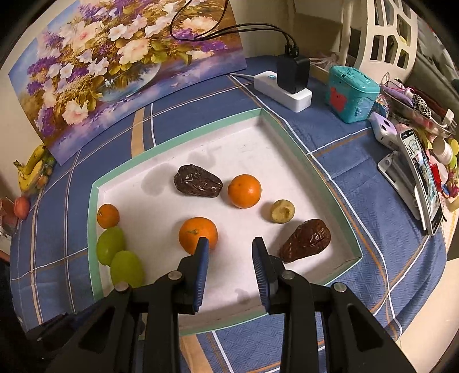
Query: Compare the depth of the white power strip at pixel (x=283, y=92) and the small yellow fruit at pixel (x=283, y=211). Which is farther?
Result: white power strip
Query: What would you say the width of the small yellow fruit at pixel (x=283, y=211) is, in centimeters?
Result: 2.5
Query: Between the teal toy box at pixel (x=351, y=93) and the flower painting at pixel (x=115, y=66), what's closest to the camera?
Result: teal toy box
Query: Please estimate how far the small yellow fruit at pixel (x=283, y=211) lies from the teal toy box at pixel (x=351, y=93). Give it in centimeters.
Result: 22.5
